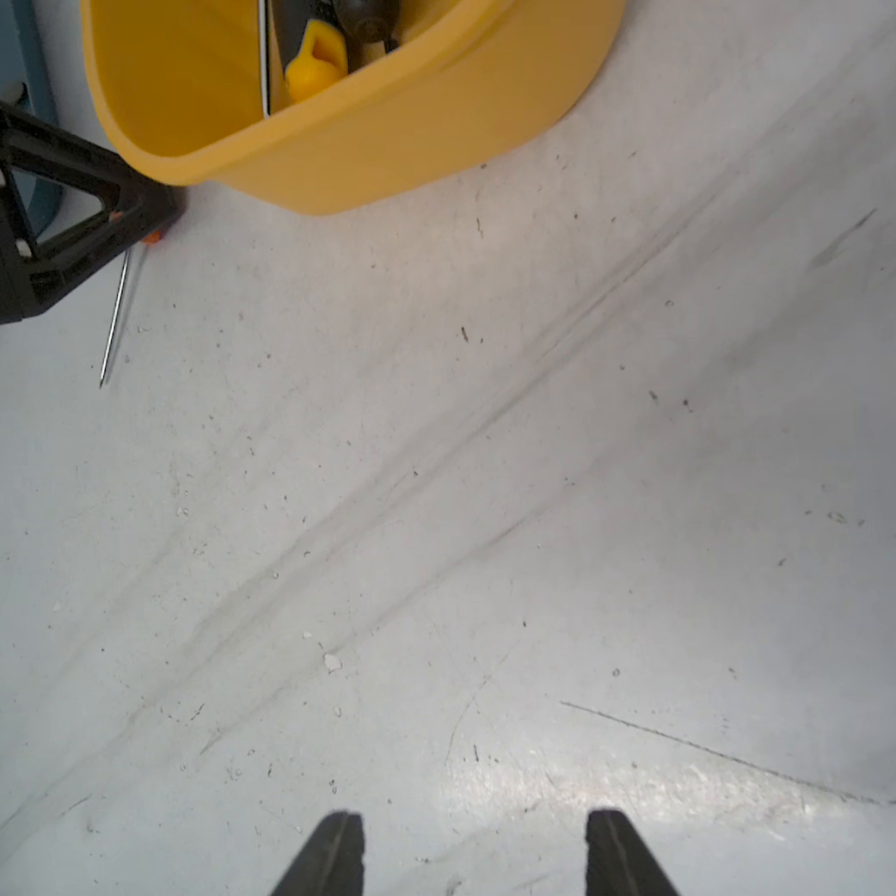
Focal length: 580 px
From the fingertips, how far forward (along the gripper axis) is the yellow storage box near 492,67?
0.100 metres.

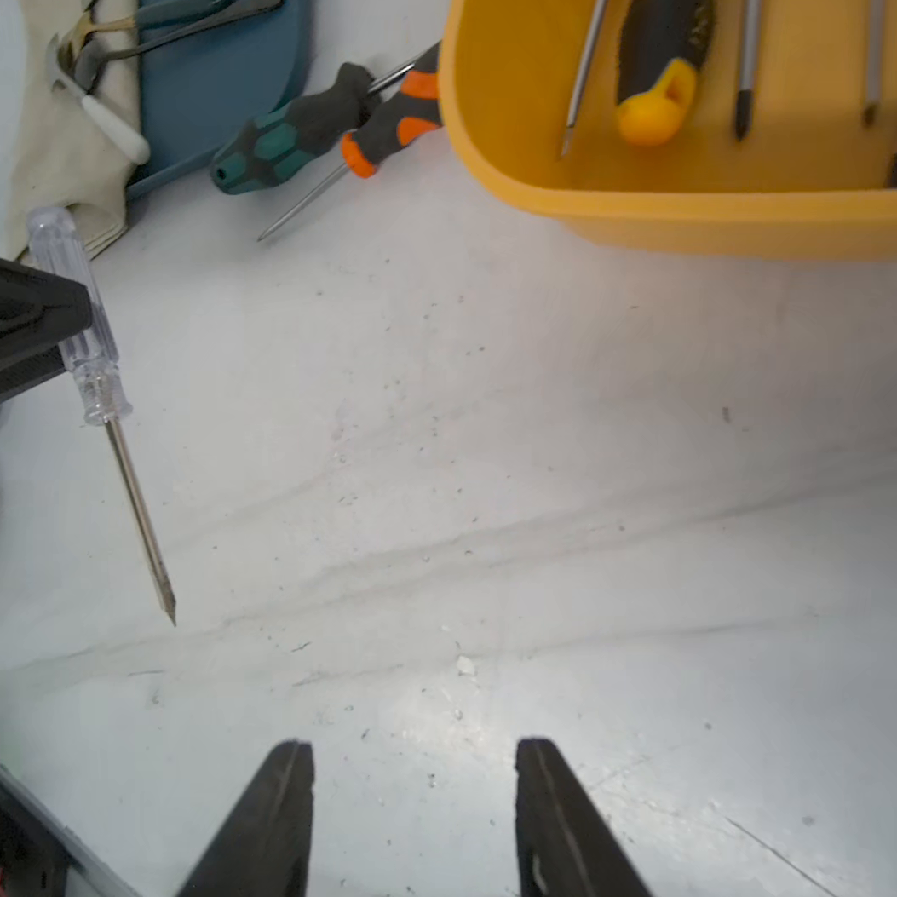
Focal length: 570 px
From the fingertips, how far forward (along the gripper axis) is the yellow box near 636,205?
0.084 metres.

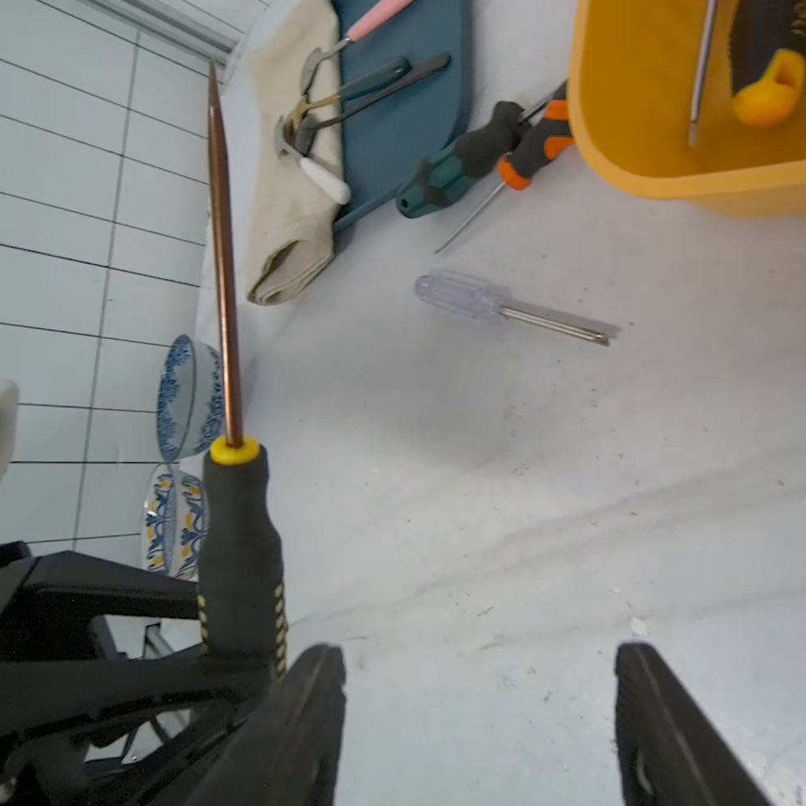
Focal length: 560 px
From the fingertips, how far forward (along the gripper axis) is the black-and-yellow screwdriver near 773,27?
0.155 metres.

